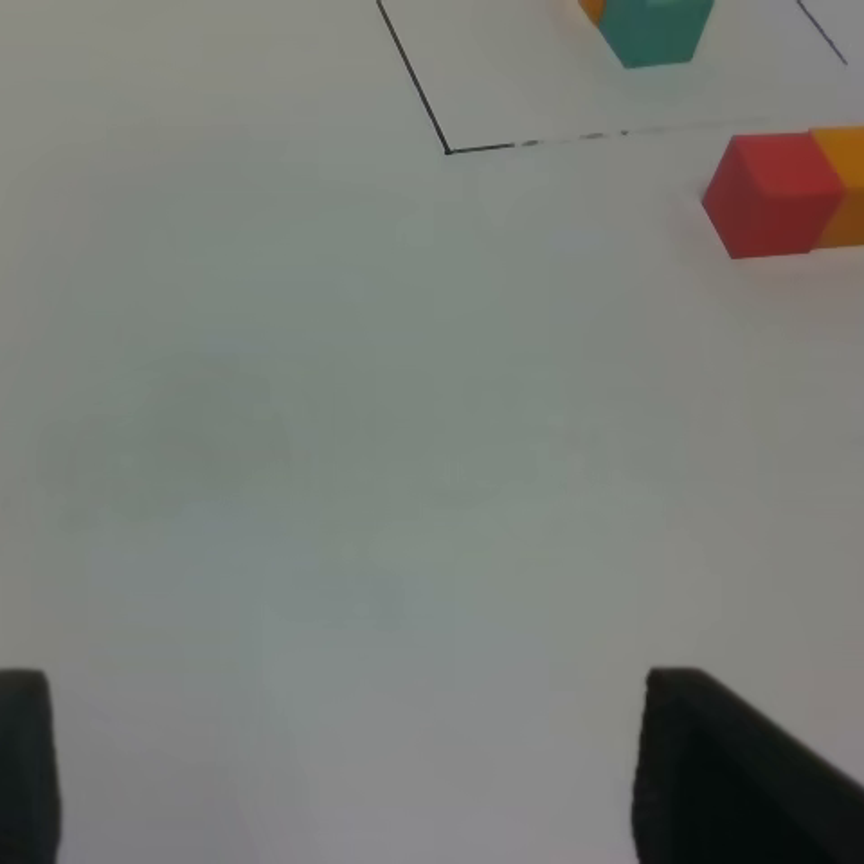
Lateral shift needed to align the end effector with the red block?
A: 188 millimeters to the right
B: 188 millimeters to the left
A
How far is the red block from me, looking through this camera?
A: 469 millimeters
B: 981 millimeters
A
